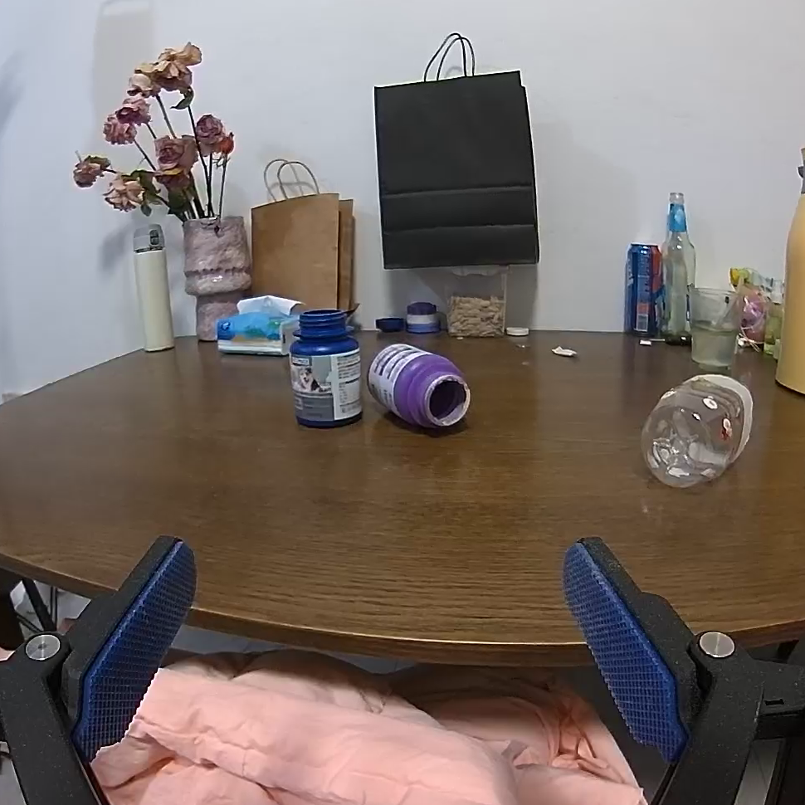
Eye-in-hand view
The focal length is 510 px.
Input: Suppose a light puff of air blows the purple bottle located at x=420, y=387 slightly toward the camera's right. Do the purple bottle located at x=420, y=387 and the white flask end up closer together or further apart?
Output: further apart
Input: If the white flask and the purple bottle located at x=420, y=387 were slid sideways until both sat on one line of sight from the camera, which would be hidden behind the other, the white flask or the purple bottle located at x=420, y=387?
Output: the white flask
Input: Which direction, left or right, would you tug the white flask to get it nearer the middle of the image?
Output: right
